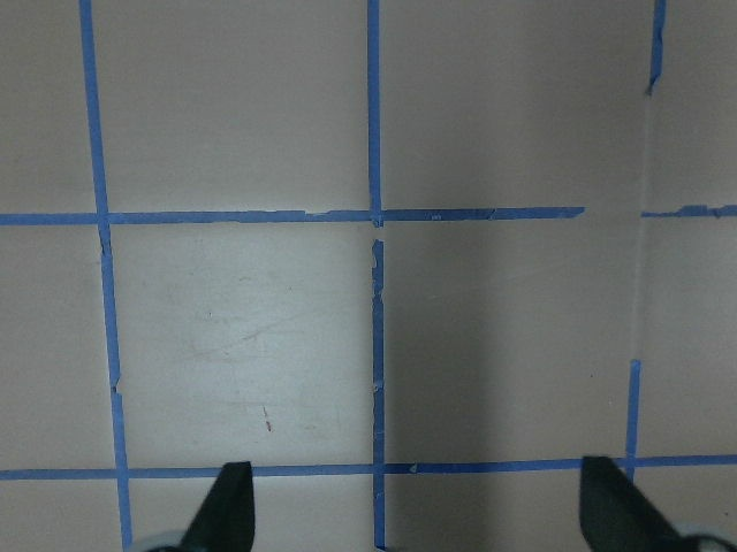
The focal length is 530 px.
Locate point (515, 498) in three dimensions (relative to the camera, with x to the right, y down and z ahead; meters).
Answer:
(0.138, 0.212, 0.514)

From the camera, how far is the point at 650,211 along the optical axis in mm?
477

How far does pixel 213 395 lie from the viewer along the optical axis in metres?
0.492

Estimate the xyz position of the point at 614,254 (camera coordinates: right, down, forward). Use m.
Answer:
(0.219, -0.021, 0.482)

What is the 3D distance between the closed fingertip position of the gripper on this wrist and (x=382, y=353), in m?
0.330

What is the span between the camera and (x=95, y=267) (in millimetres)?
472

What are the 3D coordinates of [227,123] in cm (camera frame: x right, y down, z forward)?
(-12.3, -13.2, 45.7)

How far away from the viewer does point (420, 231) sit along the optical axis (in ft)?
1.556

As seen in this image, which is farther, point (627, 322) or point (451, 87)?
point (627, 322)

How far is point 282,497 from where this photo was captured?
0.508 m

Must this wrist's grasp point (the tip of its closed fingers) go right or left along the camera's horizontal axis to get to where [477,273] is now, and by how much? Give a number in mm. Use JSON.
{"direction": "right", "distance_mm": 83}

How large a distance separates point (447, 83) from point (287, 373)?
293 mm

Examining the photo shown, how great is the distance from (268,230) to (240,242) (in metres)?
0.027

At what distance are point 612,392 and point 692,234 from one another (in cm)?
16.2

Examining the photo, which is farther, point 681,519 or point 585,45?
point 681,519

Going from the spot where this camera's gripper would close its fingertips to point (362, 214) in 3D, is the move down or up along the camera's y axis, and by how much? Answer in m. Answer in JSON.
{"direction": "up", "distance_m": 0.114}

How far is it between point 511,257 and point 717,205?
0.191 metres

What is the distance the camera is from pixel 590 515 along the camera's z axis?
0.456 feet

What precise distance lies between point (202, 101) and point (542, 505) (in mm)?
486

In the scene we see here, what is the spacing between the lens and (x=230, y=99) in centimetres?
45.4

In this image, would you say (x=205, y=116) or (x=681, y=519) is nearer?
(x=205, y=116)

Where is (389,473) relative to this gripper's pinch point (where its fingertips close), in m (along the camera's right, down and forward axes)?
(0.005, 0.128, 0.346)

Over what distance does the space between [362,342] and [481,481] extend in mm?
179

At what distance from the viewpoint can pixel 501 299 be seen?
1.592 feet

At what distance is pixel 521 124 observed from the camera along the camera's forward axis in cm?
46.3
